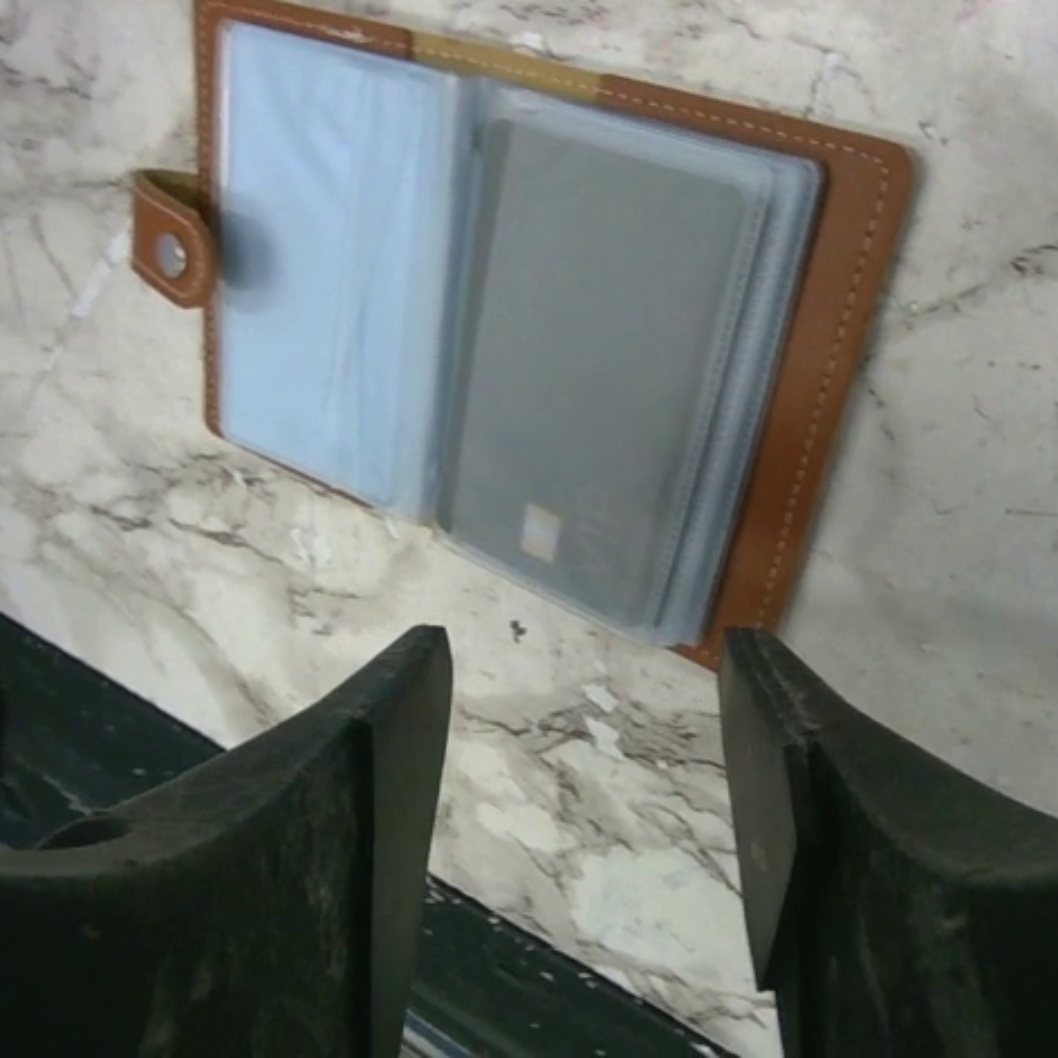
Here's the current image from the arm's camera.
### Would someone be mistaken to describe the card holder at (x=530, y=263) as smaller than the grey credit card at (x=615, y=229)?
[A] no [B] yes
B

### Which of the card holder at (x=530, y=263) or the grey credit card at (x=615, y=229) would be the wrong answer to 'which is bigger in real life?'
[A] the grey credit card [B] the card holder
A

